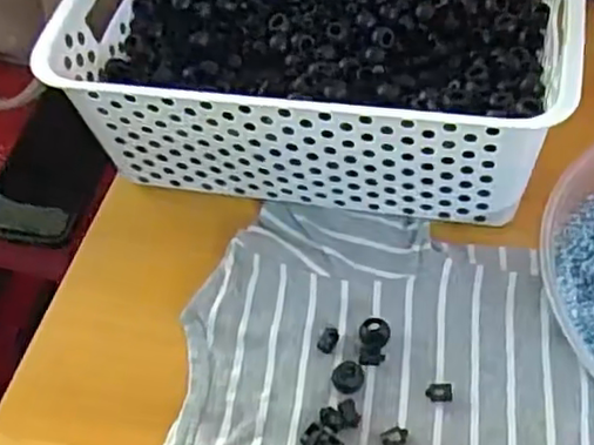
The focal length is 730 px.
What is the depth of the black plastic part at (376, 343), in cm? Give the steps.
Edges: (373, 316), (373, 365)
Physical size ≈ 2.8 cm
Size in pixels = 365 - 316 = 49 px
Distance from the camera = focal length · physical size / size in pixels = 730 · 2.8 / 49 = 41.7 cm
